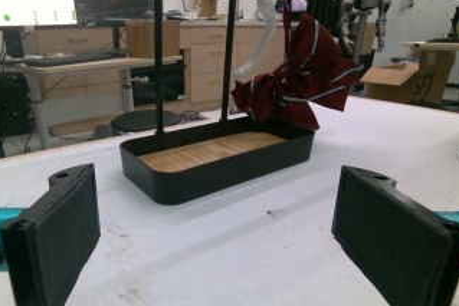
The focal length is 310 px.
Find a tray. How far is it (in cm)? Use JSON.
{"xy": [169, 164], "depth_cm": 31.9}
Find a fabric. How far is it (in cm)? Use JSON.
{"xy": [315, 76], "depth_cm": 37.7}
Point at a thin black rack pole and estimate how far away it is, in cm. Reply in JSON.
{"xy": [226, 71], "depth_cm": 36.4}
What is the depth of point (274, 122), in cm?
39.3
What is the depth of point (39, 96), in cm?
164.1
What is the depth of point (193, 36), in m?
2.76
